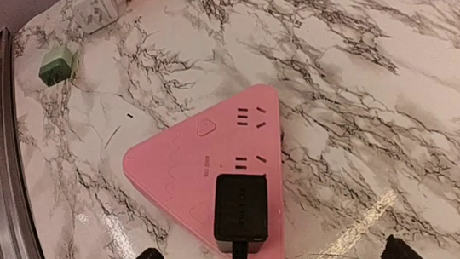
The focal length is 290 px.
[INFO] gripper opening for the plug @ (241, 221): 0.025 meters.
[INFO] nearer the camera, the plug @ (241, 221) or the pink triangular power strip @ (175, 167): The plug.
